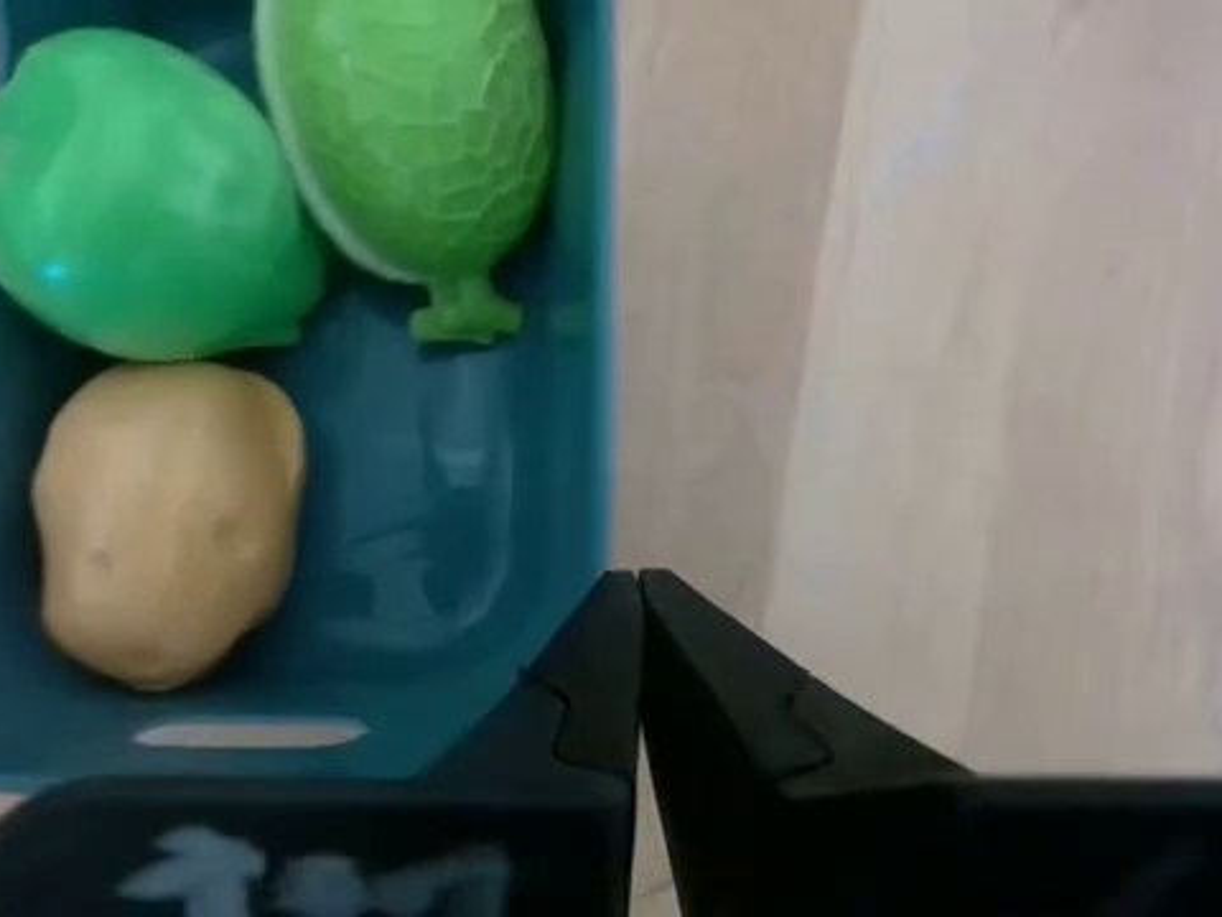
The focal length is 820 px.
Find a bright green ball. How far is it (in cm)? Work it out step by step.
Position in the image: (138, 194)
Edge pixels: (82, 346), (218, 72)
Size in the image = sqrt((218 - 82)^2 + (346 - 72)^2) = 306 px
Real size: about 4.7 cm
Distance from the camera = focal length * real size / size in the image = 820 * 4.7 / 306 = 12.6 cm
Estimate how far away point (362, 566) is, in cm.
15.8
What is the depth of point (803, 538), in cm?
17.1
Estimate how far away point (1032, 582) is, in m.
0.17
